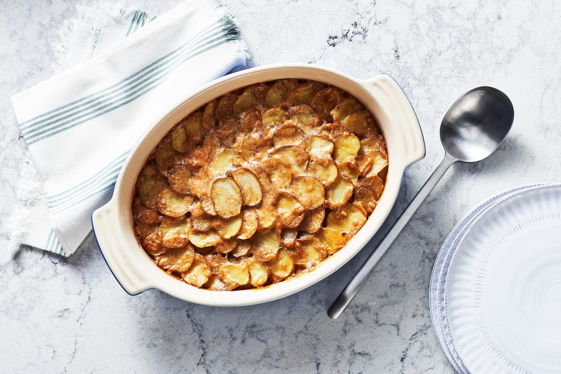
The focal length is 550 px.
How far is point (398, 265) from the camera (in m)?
0.627
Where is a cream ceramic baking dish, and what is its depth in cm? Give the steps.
Location: (121, 202)
Opposite edges: (105, 256), (412, 108)
Size in pixels = √((412 - 105)² + (256 - 108)²) = 341 px
True size ≈ 34.1 cm
Depth = focal length × true size / size in pixels = 550 × 34.1 / 341 = 55.0 cm
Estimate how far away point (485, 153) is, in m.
0.609
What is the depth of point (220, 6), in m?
0.605
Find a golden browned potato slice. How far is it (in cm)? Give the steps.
Location: (150, 185)
Opposite edges: (149, 207), (151, 164)
Size in pixels = √((151 - 149)² + (207 - 164)²) = 43 px
True size ≈ 4.5 cm
Depth = focal length × true size / size in pixels = 550 × 4.5 / 43 = 57.6 cm
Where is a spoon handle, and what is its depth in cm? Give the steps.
Location: (388, 240)
Opposite edges: (330, 317), (450, 157)
Size in pixels = √((450 - 330)² + (317 - 157)²) = 200 px
True size ≈ 21.9 cm
Depth = focal length × true size / size in pixels = 550 × 21.9 / 200 = 60.2 cm
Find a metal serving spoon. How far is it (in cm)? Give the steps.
Location: (460, 145)
Opposite edges: (330, 316), (500, 91)
Size in pixels = √((500 - 330)² + (316 - 91)²) = 282 px
True size ≈ 31.2 cm
Depth = focal length × true size / size in pixels = 550 × 31.2 / 282 = 60.9 cm
